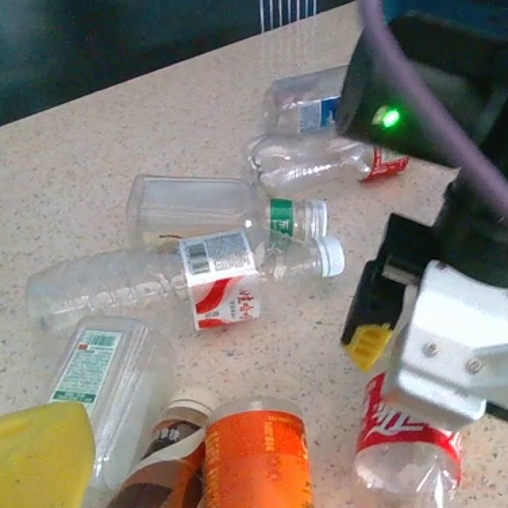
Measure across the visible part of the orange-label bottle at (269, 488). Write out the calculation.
Physical size ≈ 5.5 cm
Edges: (207, 488), (311, 488)
Size in the image = 311 - 207 = 104 px
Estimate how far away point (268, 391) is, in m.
0.367
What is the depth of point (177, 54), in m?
0.716
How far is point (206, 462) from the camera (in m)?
0.291
